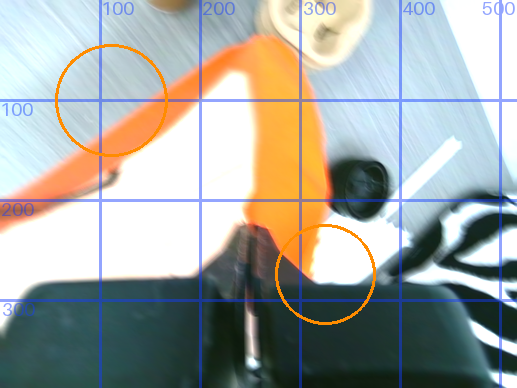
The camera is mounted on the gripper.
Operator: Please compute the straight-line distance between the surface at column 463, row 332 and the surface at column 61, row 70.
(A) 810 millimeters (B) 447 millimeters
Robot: B
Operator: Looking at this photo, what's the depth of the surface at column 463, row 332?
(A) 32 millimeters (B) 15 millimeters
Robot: A
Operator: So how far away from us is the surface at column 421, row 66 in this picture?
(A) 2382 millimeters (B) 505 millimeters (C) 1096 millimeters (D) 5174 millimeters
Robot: B
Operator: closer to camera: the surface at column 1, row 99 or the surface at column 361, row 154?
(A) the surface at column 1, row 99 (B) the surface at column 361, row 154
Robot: A
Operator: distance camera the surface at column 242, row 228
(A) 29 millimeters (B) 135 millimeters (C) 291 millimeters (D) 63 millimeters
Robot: B
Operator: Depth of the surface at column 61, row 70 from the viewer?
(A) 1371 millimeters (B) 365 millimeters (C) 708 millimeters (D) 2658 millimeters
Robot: B
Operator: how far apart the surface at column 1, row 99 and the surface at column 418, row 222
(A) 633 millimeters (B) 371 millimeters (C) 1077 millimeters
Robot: A
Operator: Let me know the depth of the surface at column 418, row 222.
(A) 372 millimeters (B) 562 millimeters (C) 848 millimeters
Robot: B
